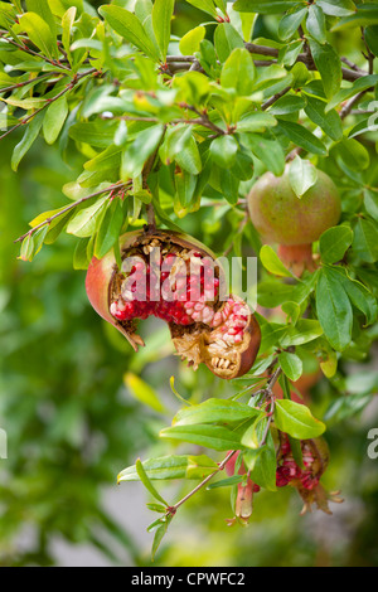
- How wide is the unripe green pomegranate at pixel (294, 214) where the fingers would close on it in millimetres? Digits only.
= 57
